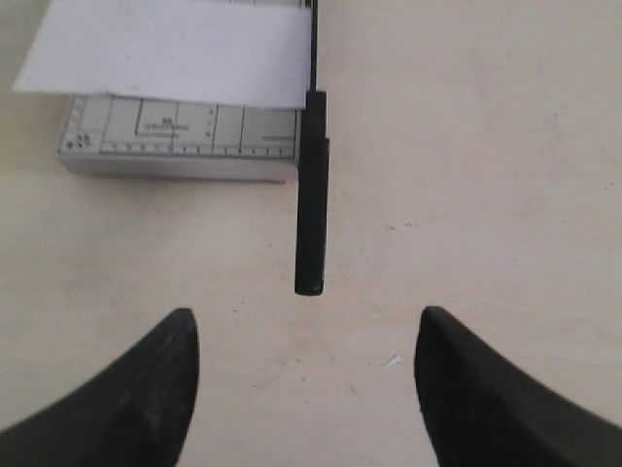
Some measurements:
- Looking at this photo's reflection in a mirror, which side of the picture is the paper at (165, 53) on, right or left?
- Right.
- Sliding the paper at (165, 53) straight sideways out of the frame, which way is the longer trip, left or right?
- Right.
